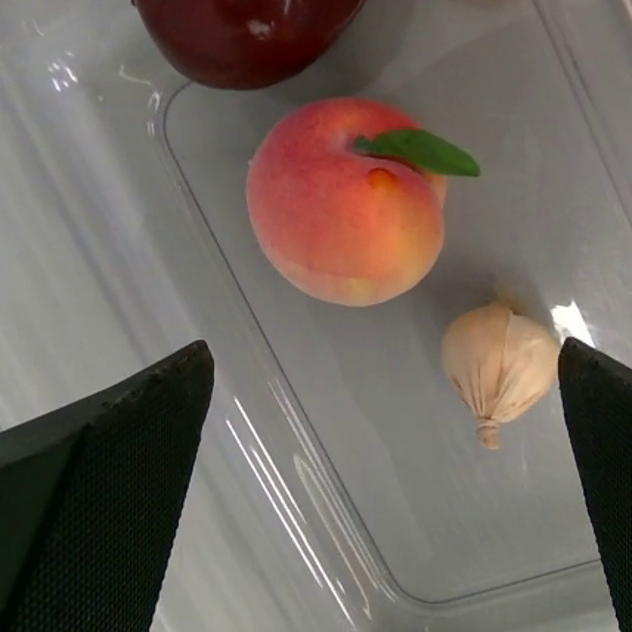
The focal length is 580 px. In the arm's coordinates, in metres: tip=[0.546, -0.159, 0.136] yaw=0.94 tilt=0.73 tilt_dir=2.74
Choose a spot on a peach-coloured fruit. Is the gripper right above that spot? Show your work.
Peach-coloured fruit: at (347, 222)
Where the gripper would land: (434, 272)
Error right in the picture ~ -0.018 m
Error up in the picture ~ 0.028 m
Picture right, in the arm's axes = (cos(yaw), sin(yaw)) = (cos(0.94), sin(0.94)) = (0.590, 0.808)
Picture up, in the arm's axes = (-sin(yaw), cos(yaw)) = (-0.808, 0.590)
Move = error right * picture right + error up * picture up = -0.018 * (0.590, 0.808) + 0.028 * (-0.808, 0.590) = (-0.033, 0.002) m
New position = tip + move = (0.546, -0.159) + (-0.033, 0.002) = (0.513, -0.157) m
Distance to move = sqrt((-0.033)**2 + 0.002**2) = 0.033 m
Lined up (within 0.02 m)? 0.033 >= 0.02, so no
